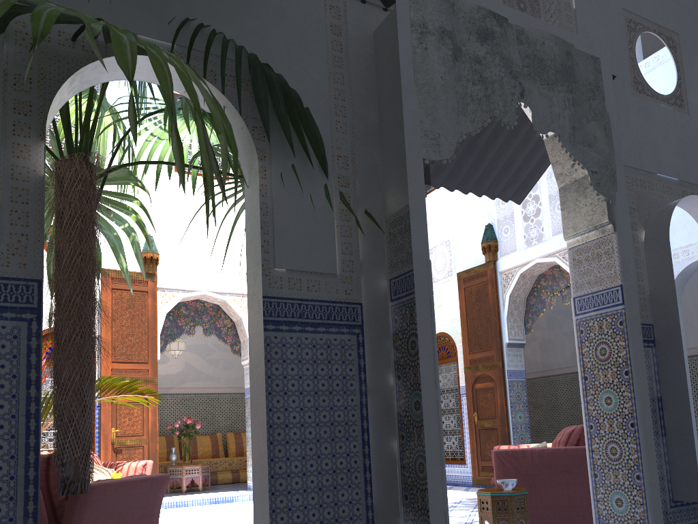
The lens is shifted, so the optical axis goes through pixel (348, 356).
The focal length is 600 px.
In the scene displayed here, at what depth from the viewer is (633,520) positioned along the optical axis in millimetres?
2635

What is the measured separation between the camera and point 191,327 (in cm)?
698

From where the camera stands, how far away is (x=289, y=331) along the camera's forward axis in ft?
7.14

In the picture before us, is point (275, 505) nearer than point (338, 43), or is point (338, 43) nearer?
point (275, 505)

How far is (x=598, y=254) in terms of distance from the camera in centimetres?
283

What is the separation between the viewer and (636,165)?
3.34 meters

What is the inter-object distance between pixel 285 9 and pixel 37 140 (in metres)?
1.12

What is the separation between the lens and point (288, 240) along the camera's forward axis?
2.22 meters

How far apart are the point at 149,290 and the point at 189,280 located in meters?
0.48

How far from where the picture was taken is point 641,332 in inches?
107

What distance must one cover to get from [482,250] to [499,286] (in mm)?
476

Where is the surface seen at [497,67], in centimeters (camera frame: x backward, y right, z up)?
(-248, 62, 120)

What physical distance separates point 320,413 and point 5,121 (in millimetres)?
1371

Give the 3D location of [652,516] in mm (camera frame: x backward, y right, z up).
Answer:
(-2569, 1306, -689)

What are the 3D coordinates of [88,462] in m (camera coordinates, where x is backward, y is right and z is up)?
(-2.16, -0.94, -0.39)

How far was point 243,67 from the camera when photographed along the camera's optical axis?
2235mm

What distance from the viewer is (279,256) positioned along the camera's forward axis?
7.19 feet

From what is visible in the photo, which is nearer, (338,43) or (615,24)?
(338,43)

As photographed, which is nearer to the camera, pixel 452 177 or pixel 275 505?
pixel 275 505

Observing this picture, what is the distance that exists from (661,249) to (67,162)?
2.89 m

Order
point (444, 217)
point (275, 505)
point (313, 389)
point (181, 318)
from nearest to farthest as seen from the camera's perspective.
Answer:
point (275, 505), point (313, 389), point (181, 318), point (444, 217)

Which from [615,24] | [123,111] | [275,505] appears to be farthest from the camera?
[615,24]

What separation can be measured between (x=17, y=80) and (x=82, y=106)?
1.71 m
